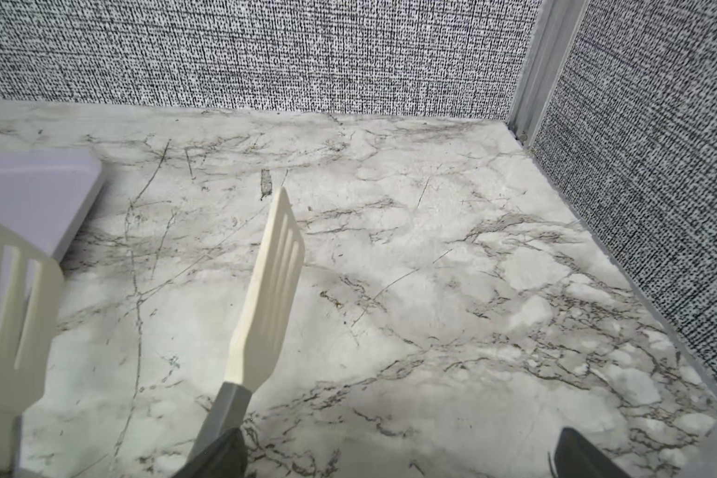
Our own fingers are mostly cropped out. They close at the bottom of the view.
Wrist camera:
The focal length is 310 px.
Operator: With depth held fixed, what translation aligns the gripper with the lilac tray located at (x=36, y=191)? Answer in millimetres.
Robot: left: 289 mm, up: 31 mm
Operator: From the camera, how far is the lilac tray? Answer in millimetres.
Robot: around 242 mm
